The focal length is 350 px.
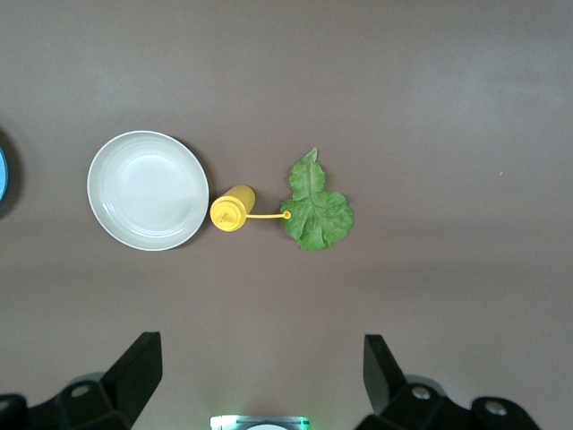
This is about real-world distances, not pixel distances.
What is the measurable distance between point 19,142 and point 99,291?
28.4cm

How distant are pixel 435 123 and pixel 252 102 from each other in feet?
0.99

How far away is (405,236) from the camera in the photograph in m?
0.61

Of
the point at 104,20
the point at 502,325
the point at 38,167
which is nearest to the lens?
the point at 104,20

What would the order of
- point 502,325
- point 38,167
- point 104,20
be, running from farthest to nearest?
1. point 502,325
2. point 38,167
3. point 104,20

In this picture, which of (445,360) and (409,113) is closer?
(409,113)

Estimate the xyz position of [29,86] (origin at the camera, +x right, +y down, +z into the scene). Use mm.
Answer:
(-415, -208, 549)

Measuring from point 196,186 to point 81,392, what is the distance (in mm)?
492

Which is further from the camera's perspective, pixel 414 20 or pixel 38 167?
pixel 38 167

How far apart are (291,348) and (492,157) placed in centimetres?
49.3

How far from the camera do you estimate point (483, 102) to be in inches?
21.97

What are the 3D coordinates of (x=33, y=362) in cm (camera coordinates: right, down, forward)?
(-48.9, 28.0, 65.8)

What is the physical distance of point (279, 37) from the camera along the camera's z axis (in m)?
0.54

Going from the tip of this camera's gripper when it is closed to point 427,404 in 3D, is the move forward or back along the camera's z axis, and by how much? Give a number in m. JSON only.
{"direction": "back", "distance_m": 0.065}

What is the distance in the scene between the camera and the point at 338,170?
0.58 m

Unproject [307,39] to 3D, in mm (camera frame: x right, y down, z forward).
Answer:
(29, -275, 536)

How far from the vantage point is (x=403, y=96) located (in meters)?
0.56

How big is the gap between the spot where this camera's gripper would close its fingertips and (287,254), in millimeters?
451

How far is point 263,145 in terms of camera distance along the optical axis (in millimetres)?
572

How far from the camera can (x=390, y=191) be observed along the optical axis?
0.59 m

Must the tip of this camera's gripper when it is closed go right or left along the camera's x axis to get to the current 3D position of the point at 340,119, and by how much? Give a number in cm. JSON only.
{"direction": "right", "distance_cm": 9.5}

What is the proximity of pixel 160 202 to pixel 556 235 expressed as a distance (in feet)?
2.28

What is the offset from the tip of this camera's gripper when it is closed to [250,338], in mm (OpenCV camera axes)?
(-62, 169, 486)

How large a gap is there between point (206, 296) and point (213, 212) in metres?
0.24

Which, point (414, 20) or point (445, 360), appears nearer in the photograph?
point (414, 20)

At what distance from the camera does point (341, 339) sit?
0.65 meters

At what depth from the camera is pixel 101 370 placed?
0.66 m
